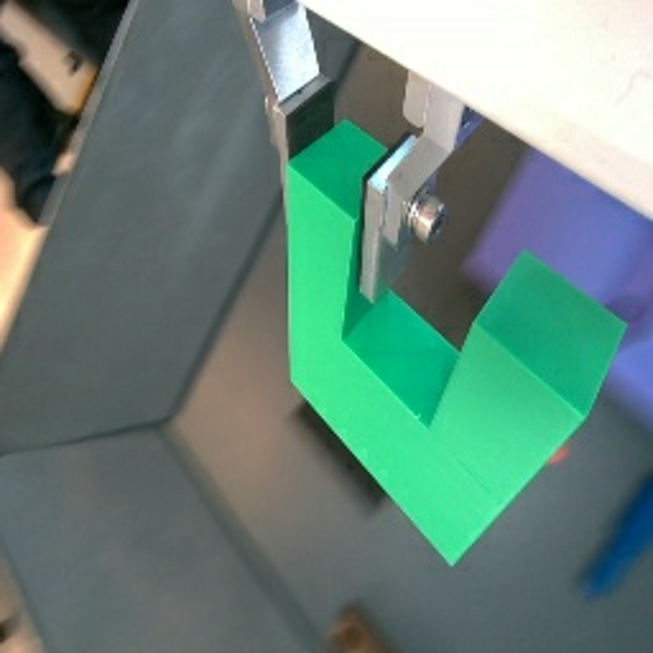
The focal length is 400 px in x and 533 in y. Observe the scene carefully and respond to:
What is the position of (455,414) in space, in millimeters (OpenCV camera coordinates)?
(43, 21, 126)

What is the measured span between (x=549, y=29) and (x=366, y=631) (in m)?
0.45

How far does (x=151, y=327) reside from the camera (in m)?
0.50

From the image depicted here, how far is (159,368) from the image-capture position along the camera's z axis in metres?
0.51

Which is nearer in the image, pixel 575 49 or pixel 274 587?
pixel 575 49

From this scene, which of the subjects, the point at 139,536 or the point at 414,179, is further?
the point at 139,536

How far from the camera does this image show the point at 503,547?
0.38 m

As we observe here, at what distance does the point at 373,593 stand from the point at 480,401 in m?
0.37

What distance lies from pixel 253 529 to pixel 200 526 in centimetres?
6.6

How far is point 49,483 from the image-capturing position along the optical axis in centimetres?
47.4

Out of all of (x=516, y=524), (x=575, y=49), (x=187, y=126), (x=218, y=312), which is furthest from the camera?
(x=218, y=312)

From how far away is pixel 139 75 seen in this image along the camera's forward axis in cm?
42.1

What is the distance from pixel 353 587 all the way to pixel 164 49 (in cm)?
48.2

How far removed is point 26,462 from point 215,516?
233 millimetres

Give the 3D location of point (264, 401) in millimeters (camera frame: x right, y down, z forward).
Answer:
(-68, 70, 490)

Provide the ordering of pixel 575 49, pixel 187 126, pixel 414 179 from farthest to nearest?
pixel 187 126 → pixel 414 179 → pixel 575 49

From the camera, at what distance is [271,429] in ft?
1.58

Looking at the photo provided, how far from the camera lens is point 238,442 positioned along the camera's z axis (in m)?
0.50

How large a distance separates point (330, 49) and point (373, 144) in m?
0.38

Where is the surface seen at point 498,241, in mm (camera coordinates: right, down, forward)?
(159, -56, 350)

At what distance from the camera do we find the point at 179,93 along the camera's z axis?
436 mm

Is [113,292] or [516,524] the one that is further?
[113,292]

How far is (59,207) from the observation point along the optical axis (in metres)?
0.43
